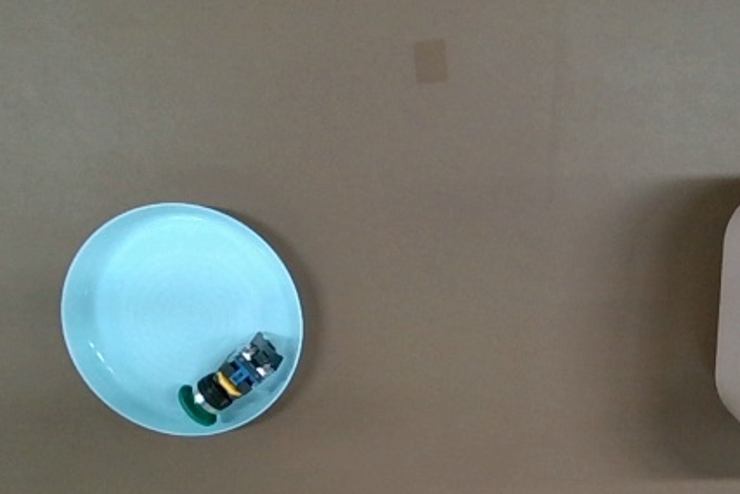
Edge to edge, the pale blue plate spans 18 cm.
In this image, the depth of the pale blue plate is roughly 53 cm.
